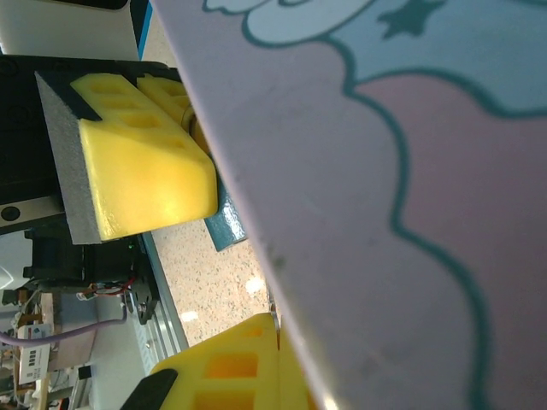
distance from camera to point (205, 347): 72 mm
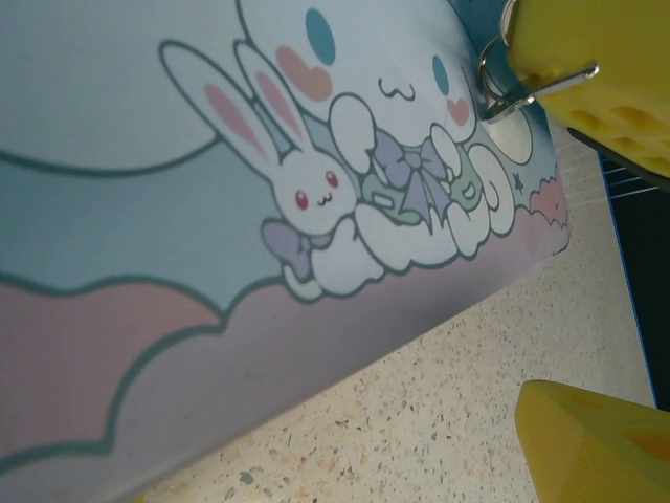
distance from camera to point (587, 139): 106 mm
